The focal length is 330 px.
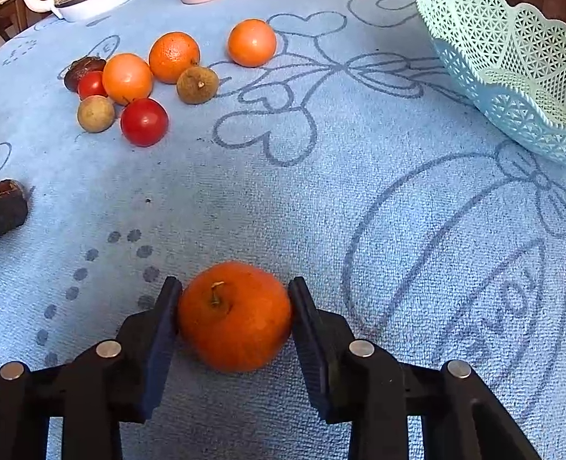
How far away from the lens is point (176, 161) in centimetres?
17.5

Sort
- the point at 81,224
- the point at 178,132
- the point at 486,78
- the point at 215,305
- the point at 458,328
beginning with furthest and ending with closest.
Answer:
the point at 486,78 > the point at 178,132 > the point at 81,224 > the point at 458,328 > the point at 215,305

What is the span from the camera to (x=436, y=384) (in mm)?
73

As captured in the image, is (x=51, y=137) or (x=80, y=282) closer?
(x=80, y=282)

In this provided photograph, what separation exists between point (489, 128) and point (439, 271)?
0.12 m

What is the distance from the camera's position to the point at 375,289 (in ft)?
0.43

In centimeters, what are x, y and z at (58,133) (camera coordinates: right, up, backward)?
(-16.8, 7.2, -20.0)

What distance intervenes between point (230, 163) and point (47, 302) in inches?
4.65

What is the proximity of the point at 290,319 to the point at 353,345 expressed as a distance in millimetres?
29

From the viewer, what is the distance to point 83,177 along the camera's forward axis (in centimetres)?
17.3

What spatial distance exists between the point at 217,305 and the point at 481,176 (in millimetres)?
156

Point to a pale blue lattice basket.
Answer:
[532,82]

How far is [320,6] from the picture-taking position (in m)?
0.29

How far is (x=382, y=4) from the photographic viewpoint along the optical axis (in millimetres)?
293

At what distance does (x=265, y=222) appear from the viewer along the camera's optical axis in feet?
0.50

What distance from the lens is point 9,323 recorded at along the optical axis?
115mm

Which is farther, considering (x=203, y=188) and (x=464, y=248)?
(x=203, y=188)

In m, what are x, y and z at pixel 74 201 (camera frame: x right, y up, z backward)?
(-0.118, 0.015, -0.161)
